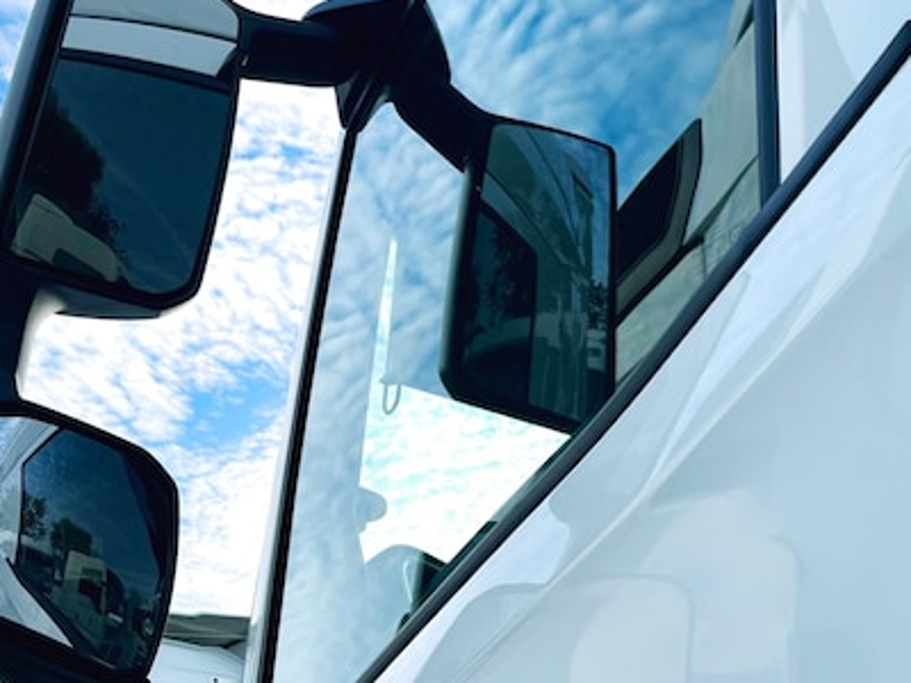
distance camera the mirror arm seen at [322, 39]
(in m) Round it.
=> 2.53
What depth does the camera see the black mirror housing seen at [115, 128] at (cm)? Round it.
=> 202
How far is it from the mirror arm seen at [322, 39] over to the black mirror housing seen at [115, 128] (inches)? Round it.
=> 22
